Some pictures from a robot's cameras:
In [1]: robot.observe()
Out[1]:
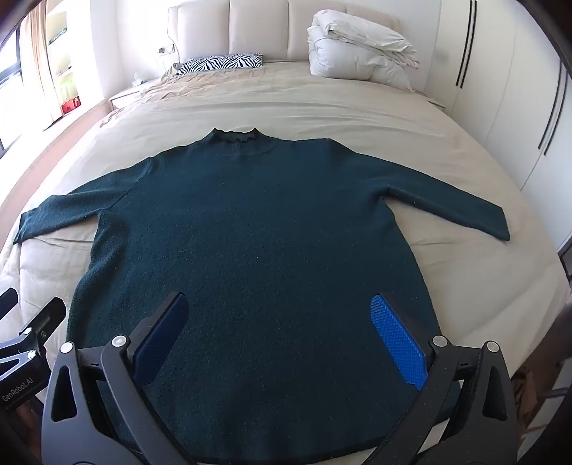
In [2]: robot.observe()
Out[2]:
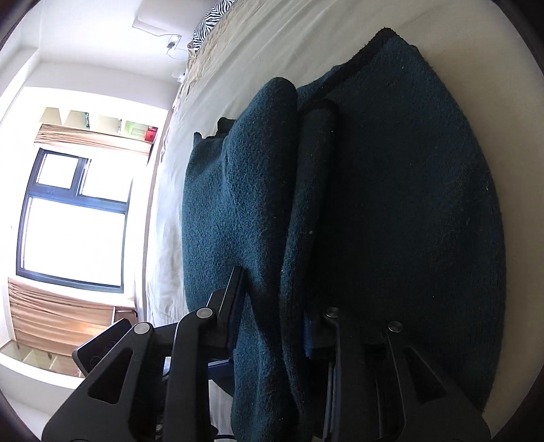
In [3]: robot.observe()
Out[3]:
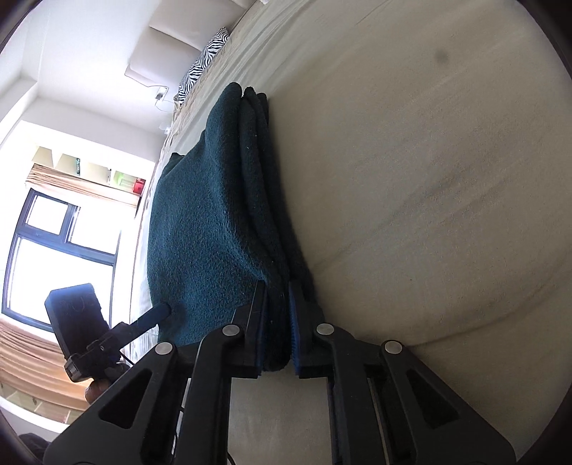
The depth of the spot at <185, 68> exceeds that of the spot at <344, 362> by 1200 mm.
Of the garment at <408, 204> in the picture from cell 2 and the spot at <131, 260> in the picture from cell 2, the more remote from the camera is the spot at <131, 260> in the picture from cell 2.
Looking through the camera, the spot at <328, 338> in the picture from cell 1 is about 212 mm away.
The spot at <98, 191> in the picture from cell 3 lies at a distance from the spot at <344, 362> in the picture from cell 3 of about 2999 mm.
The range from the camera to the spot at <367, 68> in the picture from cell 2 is 113 mm.
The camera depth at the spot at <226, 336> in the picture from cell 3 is 81 mm.
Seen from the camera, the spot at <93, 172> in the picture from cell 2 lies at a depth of 1999 mm.
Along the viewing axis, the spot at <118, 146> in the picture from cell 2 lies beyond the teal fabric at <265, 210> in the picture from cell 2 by 1919 mm.
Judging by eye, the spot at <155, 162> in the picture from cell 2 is 1588 mm from the camera.
